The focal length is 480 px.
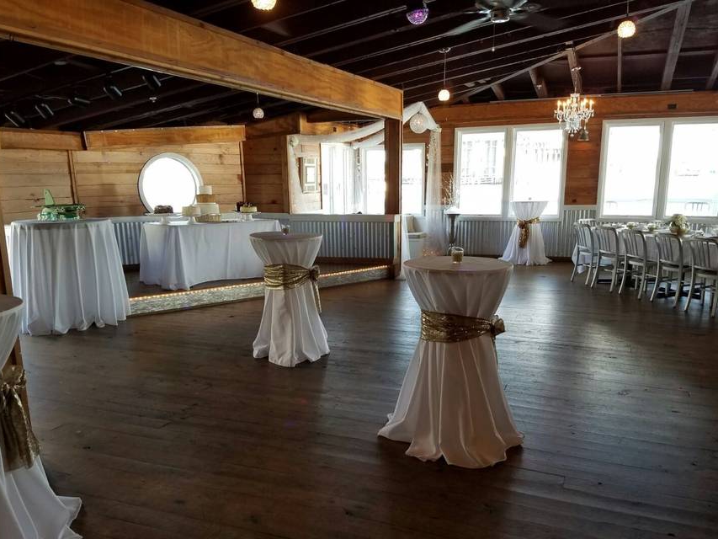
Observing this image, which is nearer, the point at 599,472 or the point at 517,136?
the point at 599,472

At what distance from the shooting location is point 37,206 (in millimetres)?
6820

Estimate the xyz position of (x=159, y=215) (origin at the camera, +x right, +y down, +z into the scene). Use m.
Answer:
(-3.11, -0.85, 7.55)

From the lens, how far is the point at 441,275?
7.61 feet

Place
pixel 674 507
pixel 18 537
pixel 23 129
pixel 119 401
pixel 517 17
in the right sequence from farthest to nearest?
pixel 23 129, pixel 517 17, pixel 119 401, pixel 674 507, pixel 18 537

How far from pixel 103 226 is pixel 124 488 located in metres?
3.34

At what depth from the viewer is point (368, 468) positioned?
2.39 meters

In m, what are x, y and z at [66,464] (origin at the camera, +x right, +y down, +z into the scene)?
(-1.49, 0.99, 2.48)

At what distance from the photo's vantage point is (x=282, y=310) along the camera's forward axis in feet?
12.6

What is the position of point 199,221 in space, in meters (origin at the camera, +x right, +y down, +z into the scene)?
(-2.14, -0.65, 6.51)

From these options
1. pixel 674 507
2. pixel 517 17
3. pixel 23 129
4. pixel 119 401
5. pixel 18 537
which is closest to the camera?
pixel 18 537

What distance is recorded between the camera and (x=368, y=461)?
2445 mm

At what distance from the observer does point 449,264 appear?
8.37 ft

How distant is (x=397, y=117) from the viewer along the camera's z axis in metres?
7.12

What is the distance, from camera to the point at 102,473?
2.39m

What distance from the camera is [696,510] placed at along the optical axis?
2.03 meters

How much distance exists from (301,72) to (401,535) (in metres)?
4.67

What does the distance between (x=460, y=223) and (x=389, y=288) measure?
152 inches

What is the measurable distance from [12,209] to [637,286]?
874 centimetres

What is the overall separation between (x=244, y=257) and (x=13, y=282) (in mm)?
2614

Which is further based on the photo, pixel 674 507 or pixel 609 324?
pixel 609 324

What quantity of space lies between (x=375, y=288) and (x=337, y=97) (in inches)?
102

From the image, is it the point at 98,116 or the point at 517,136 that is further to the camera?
the point at 517,136
